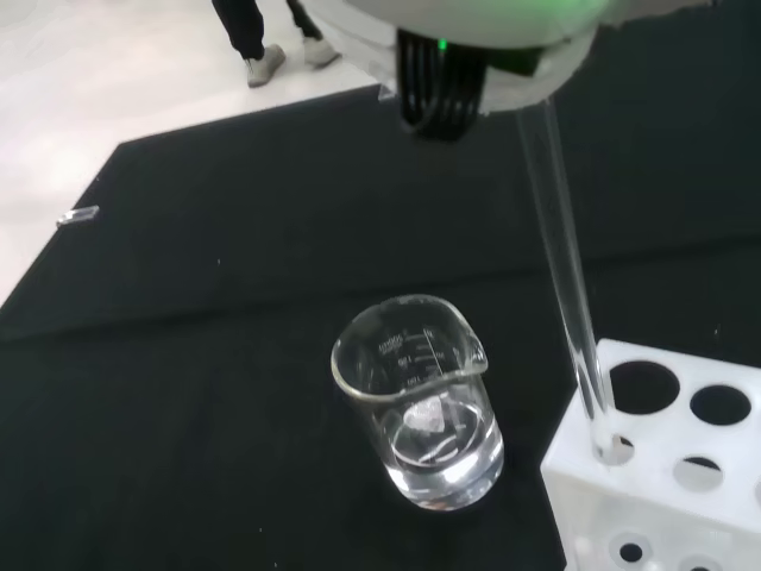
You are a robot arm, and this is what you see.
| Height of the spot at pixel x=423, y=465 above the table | 35 millimetres |
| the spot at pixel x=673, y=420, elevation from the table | 86 millimetres |
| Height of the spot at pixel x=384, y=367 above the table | 61 millimetres |
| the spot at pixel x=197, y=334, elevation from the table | 0 millimetres |
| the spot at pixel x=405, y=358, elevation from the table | 58 millimetres |
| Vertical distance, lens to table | 333 millimetres |
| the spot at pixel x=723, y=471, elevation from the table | 85 millimetres |
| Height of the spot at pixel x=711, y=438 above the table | 86 millimetres |
